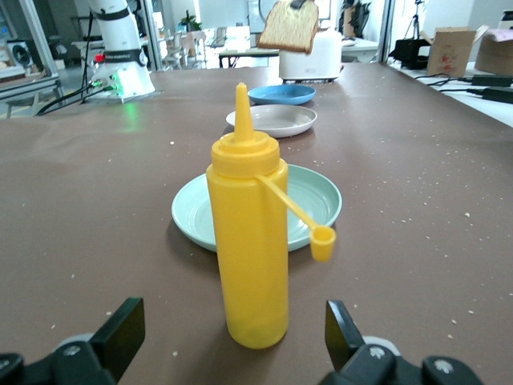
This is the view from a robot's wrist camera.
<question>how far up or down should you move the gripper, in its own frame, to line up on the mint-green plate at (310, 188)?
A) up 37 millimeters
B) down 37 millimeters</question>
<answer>A)</answer>
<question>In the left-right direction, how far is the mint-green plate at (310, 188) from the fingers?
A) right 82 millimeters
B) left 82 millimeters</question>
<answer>A)</answer>
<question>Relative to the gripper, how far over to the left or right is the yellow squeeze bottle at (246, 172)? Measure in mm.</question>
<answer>right 5 millimeters</answer>
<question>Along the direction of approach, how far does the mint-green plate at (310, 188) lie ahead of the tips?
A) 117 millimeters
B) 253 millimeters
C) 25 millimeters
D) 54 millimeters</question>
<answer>B)</answer>
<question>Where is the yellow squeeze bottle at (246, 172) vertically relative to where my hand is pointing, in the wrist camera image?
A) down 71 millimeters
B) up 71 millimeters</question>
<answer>B)</answer>
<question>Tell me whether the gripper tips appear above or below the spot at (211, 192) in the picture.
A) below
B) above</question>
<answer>A)</answer>
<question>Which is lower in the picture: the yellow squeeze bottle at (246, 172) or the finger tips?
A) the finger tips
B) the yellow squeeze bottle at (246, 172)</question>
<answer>A)</answer>
